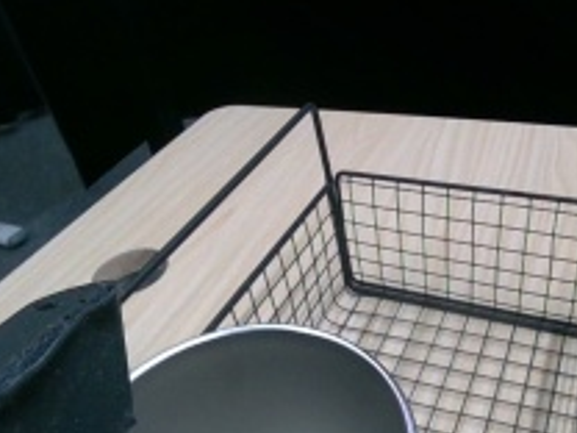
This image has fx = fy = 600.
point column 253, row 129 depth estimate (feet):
1.9
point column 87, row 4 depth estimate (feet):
4.7
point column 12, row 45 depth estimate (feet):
7.8
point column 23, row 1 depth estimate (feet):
4.4
